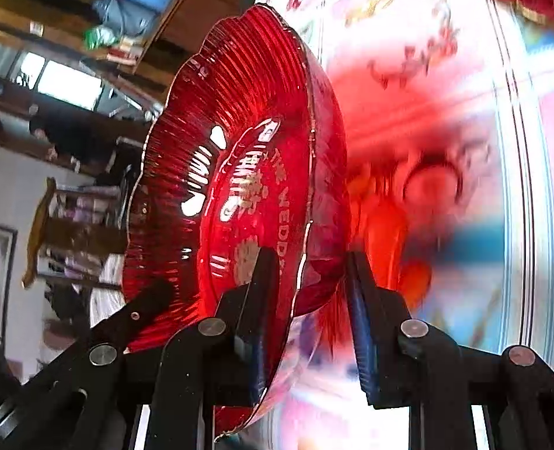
Operator: From the camera's point of view, is pixel (484,222) or pixel (443,58) farther away?
Robot: Pixel (443,58)
Operator: Ranking pixel (143,194) and pixel (546,139) by distance from the camera, which comes out farther?
Robot: Pixel (143,194)
Operator: If you stretched a string from pixel (546,139) straight to pixel (289,2), how long would it be? Answer in centimeters.
Robot: 31.5 cm
